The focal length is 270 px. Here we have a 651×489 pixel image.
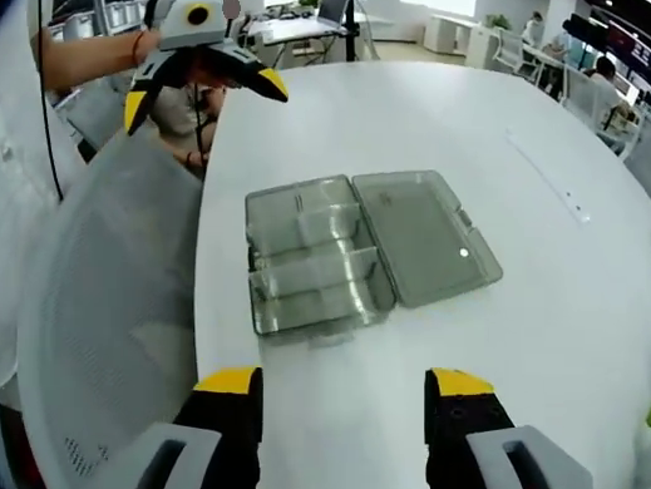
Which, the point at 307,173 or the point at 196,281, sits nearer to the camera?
the point at 196,281

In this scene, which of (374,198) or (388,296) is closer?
(388,296)

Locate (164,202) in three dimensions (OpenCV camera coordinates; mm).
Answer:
(-215, -57, 305)

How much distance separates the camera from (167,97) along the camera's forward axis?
0.688 metres

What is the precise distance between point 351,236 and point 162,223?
240mm

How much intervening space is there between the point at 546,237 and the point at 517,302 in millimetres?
130

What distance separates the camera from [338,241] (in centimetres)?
29.1

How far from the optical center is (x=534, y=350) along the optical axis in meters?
0.194

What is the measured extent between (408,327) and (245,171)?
31.5cm

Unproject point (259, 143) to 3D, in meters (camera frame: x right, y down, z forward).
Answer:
(-0.116, -0.174, 0.425)

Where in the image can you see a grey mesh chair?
(119, 324)

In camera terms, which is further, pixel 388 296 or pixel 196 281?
pixel 196 281

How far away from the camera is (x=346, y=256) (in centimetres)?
22.1

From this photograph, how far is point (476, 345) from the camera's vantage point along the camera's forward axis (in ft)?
0.688

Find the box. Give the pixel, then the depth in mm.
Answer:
(316, 266), 228 mm

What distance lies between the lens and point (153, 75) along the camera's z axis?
0.175 metres

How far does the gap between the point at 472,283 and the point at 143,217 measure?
370 millimetres

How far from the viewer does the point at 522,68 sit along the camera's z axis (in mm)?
2031

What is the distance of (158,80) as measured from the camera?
0.189m
